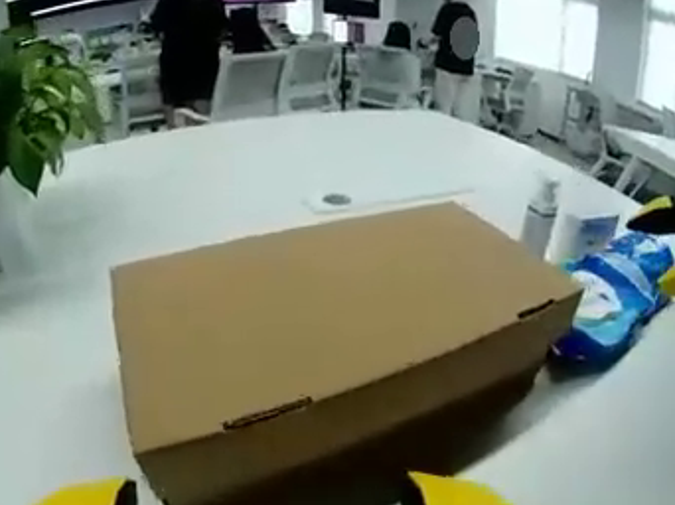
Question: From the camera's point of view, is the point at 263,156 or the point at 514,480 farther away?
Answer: point at 263,156

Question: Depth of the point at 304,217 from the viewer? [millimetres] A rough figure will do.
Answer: 538

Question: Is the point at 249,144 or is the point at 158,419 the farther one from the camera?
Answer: point at 249,144

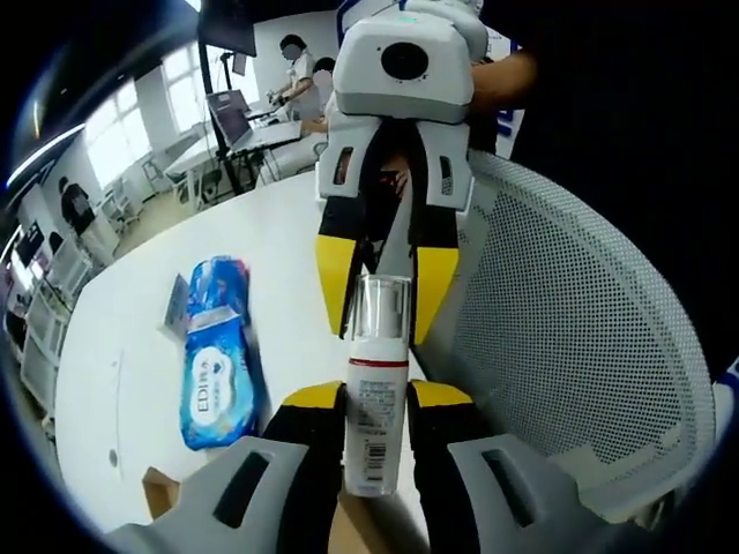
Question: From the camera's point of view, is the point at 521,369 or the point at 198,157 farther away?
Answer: point at 198,157

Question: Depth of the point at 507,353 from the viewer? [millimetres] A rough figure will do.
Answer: 205

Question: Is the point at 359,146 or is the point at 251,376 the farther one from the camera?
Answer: point at 251,376

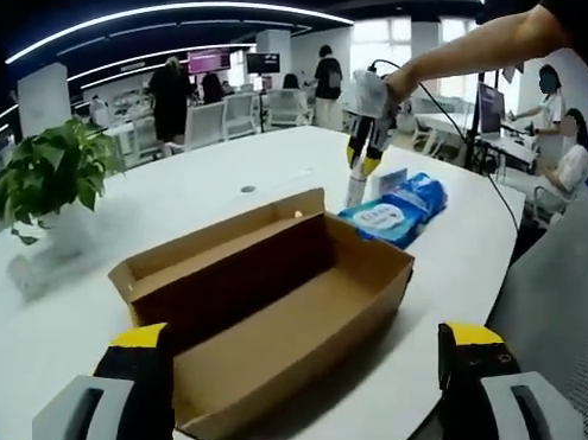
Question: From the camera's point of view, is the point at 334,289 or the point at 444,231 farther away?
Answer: point at 444,231

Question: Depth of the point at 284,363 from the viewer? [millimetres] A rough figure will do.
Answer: 250

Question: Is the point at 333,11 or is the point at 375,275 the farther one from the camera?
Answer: point at 333,11

